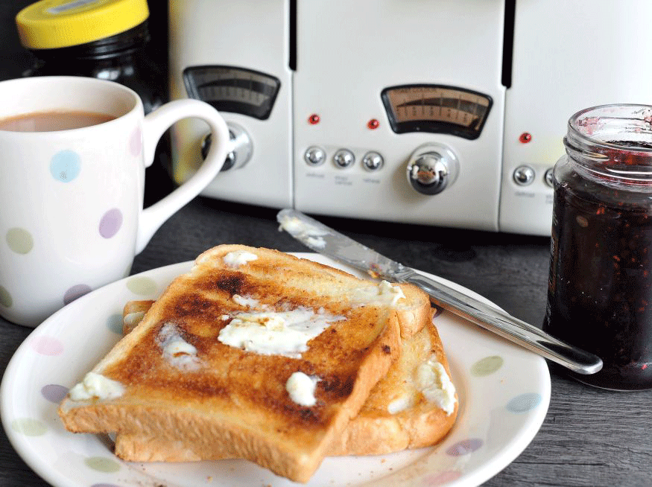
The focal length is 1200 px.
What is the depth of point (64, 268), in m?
0.51
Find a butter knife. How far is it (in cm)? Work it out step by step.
Position in the image: (435, 291)
Endpoints: (276, 215), (598, 369)
Size in the image = sqrt((598 - 276)^2 + (369 - 215)^2) = 357 px
True size ≈ 15.0 cm
Distance from the camera = focal length * true size / size in the image = 1200 * 15.0 / 357 = 50.4 cm
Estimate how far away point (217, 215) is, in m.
0.62
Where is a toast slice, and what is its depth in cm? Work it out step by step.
Position in the image: (249, 358)
Endpoints: (59, 409), (428, 310)
Size in the image = sqrt((428 - 59)^2 + (409 - 310)^2) = 382 px
True size ≈ 14.2 cm
Distance from the camera = focal length * true size / size in the image = 1200 * 14.2 / 382 = 44.6 cm
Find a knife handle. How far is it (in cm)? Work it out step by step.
Position in the image: (504, 325)
Endpoints: (397, 275), (598, 369)
Size in the image = sqrt((598 - 397)^2 + (369 - 275)^2) = 222 px
True size ≈ 8.9 cm
Distance from the camera = focal length * true size / size in the image = 1200 * 8.9 / 222 = 48.1 cm
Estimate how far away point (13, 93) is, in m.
0.52
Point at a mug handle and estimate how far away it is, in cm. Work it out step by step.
Position in the image: (198, 179)
Endpoints: (138, 253), (201, 101)
Size in the image = sqrt((201 - 138)^2 + (253 - 101)^2) = 165 px
True size ≈ 7.5 cm
Distance from the camera = focal length * true size / size in the image = 1200 * 7.5 / 165 = 54.5 cm
